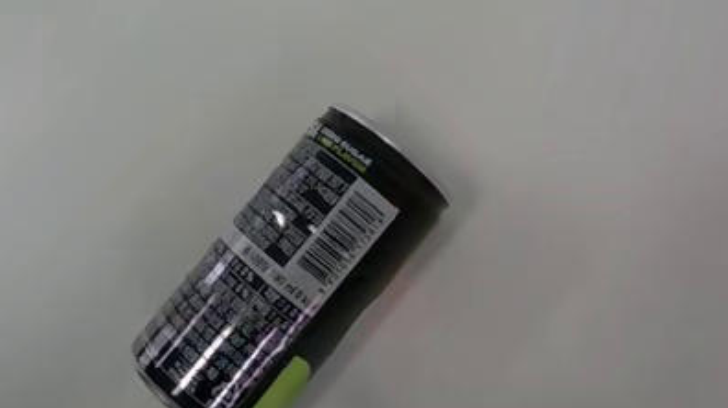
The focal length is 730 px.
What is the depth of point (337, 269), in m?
0.217
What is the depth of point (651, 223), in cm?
24.7
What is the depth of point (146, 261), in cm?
28.0
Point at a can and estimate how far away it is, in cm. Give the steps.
Pixel: (287, 280)
Edges: (228, 231), (348, 328)
Size in the image = sqrt((348 - 228)^2 + (328 - 231)^2) = 154 px
Physical size ≈ 4.8 cm
Distance = focal length * physical size / size in the image = 730 * 4.8 / 154 = 22.8 cm
